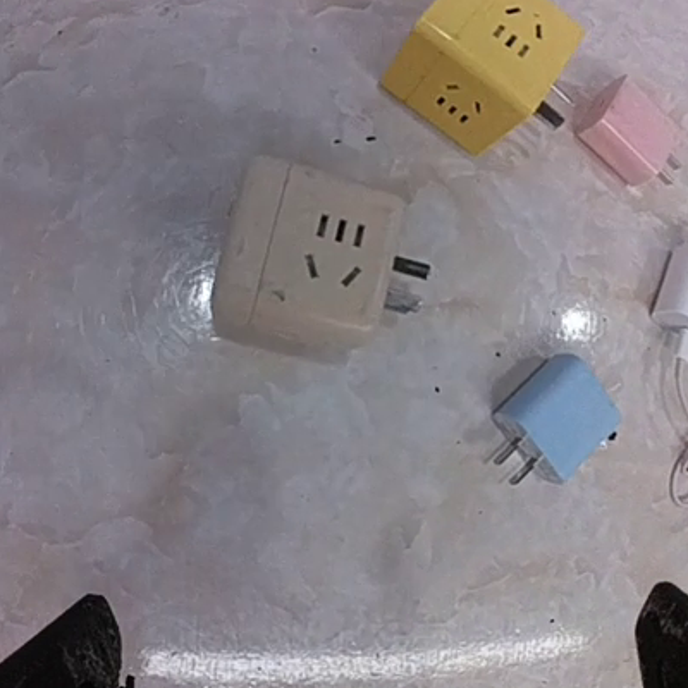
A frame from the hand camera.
[request] Someone behind the camera is looking at the pink adapter at (621, 126). Which way should they turn their head to see the yellow cube adapter at (480, 61), left or right?
[reply] left
[request] Hooking the pink adapter at (621, 126) and towing it leftward across the picture would take it which way, toward the centre or away from the centre?
[reply] toward the centre
[request] If we keep only the pixel columns to the right of the beige cube adapter at (308, 260)'s center, is the yellow cube adapter at (480, 61)'s center kept?
[reply] yes
